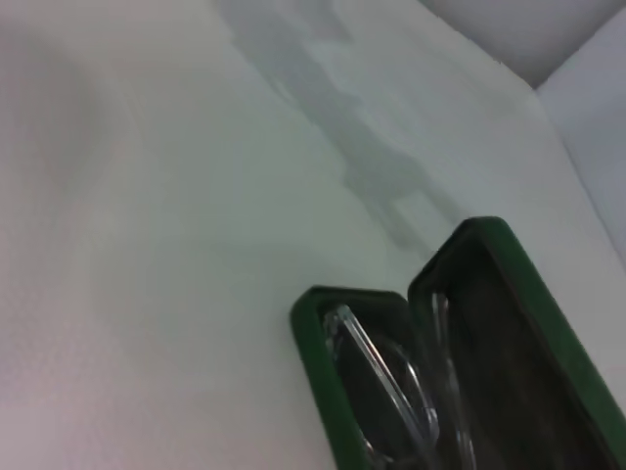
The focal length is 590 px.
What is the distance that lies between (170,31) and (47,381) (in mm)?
220

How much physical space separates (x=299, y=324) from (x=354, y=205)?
11.5cm

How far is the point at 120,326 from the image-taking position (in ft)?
0.711

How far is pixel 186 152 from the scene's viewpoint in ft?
0.953

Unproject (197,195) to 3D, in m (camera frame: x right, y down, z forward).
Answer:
(-0.058, -0.020, 0.278)

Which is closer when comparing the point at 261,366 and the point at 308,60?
the point at 261,366

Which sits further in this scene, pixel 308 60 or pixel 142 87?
pixel 308 60

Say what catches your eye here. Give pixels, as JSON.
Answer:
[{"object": "clear glasses", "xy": [388, 379]}]

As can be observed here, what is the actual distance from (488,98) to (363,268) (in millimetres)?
371

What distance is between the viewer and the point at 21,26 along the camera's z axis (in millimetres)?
267

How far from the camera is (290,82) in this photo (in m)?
0.391

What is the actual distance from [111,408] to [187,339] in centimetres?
4.1

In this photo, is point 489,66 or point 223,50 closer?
point 223,50

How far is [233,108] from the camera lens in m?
0.335

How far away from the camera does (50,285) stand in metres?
0.209

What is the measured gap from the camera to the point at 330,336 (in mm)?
259

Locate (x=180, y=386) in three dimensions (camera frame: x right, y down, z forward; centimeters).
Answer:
(-5.1, 5.5, 21.8)

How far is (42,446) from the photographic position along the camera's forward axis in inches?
7.04
